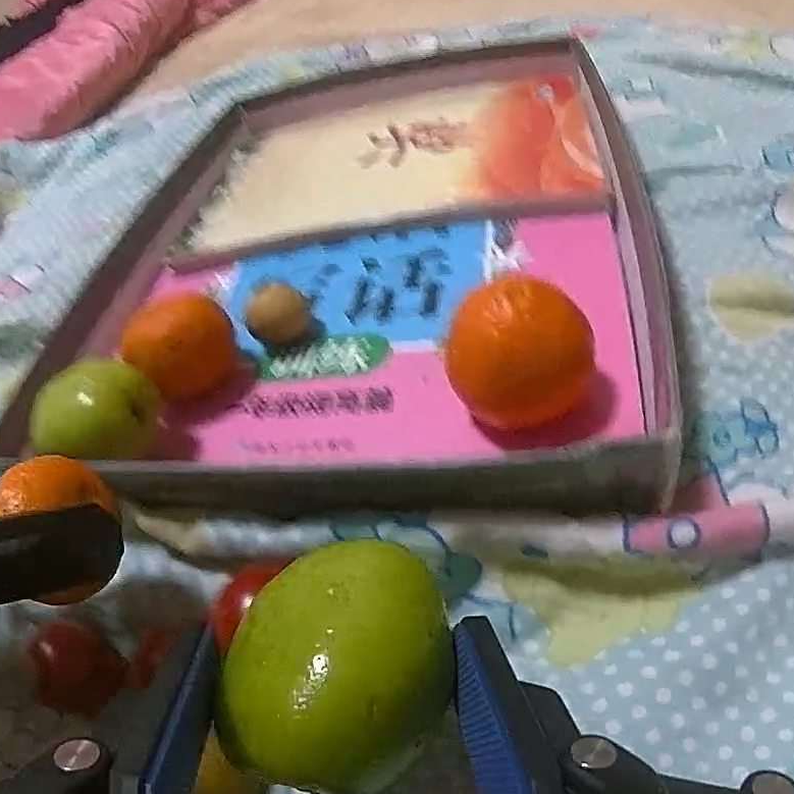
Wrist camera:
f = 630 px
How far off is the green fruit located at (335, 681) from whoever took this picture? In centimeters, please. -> ~9.7 cm.
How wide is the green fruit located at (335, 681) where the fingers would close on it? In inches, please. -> ~1.6 in.
